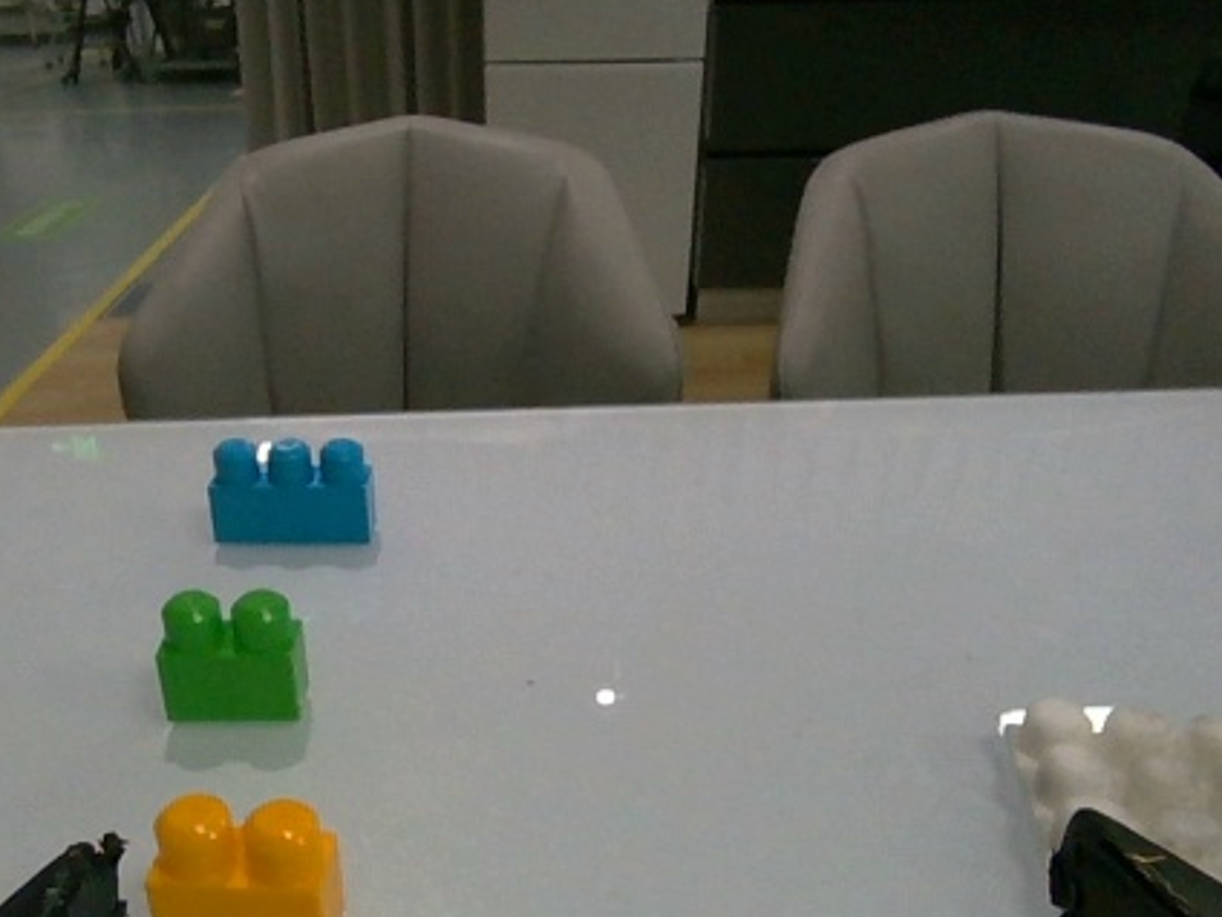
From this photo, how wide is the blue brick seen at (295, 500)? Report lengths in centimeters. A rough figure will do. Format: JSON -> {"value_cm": 6}
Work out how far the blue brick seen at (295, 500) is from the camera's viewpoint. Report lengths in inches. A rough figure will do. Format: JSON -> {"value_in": 27}
